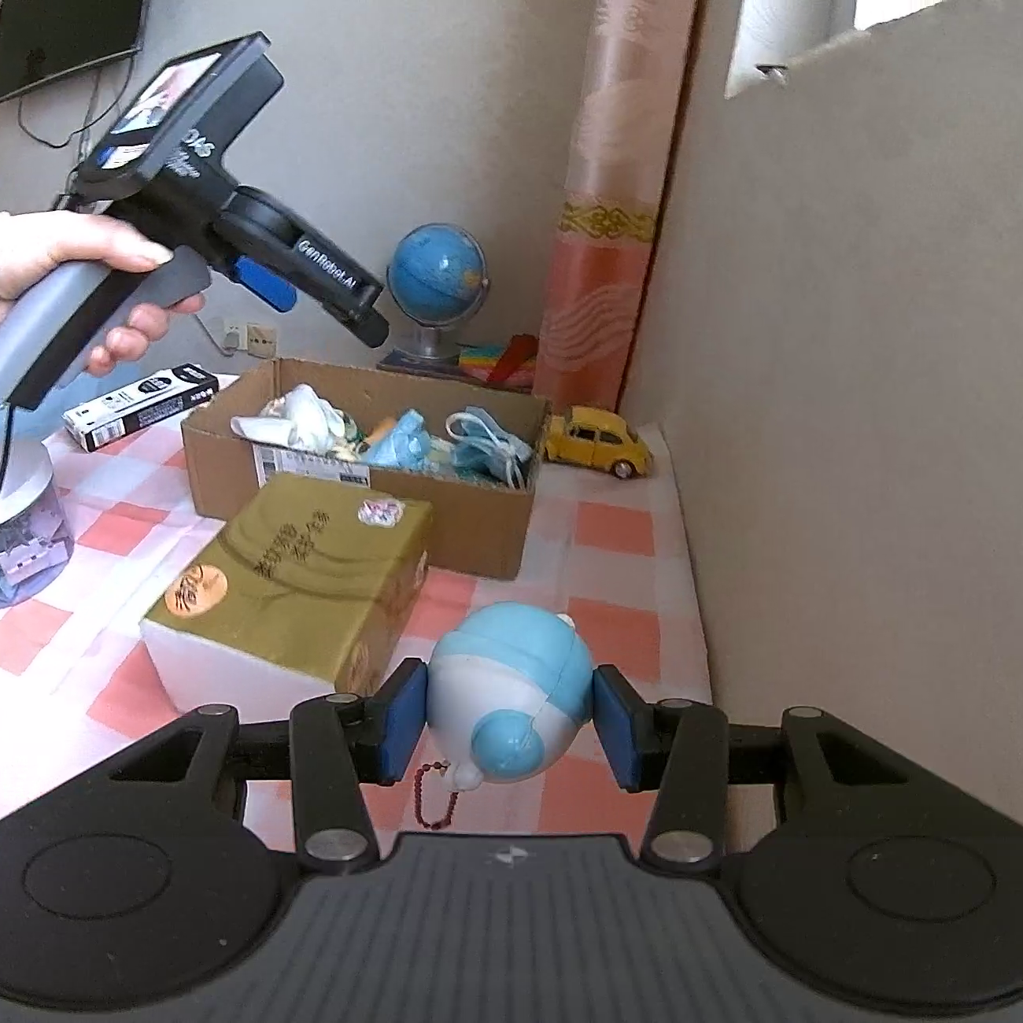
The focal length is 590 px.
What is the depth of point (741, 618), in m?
0.29
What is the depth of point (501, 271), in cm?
122.2
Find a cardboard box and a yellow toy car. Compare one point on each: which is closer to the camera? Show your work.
Cardboard box: pixel (481, 523), depth ≈ 32.7 cm
Yellow toy car: pixel (590, 438), depth ≈ 47.7 cm
Comparison: 32.7 < 47.7
Answer: cardboard box
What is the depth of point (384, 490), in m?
0.32
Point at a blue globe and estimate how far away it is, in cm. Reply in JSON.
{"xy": [437, 271], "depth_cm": 104.2}
